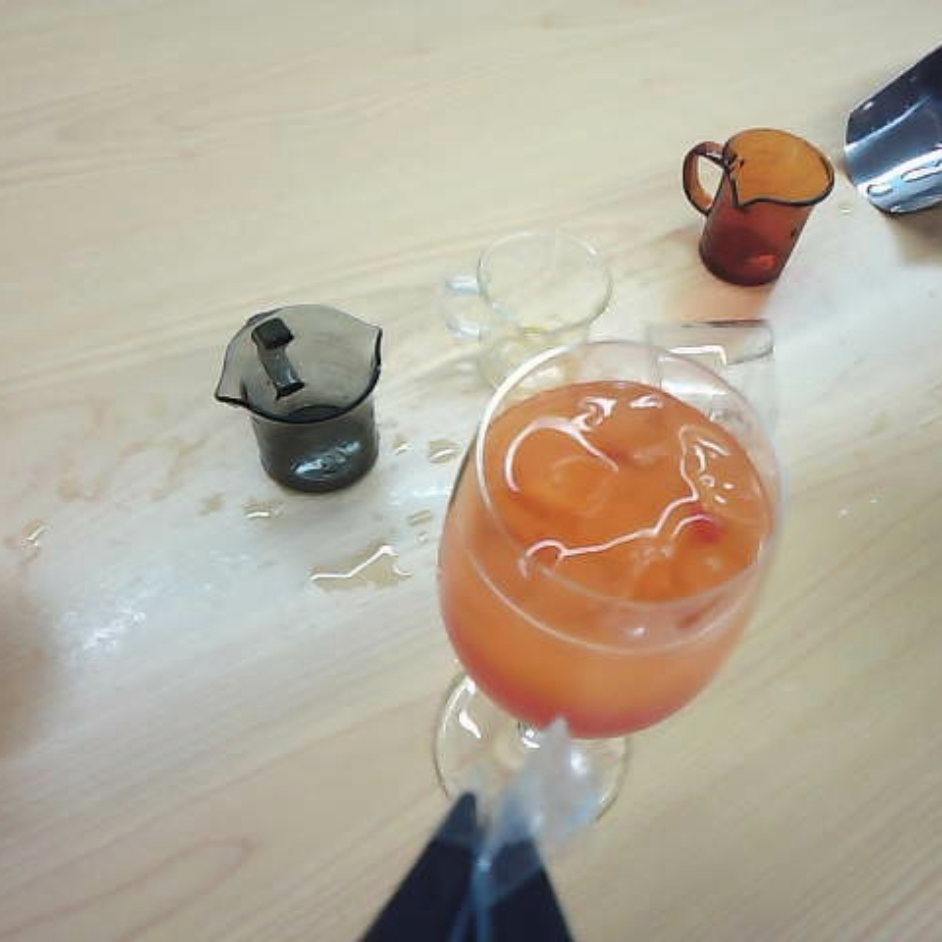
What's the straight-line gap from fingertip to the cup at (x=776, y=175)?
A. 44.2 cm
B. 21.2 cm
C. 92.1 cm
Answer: A
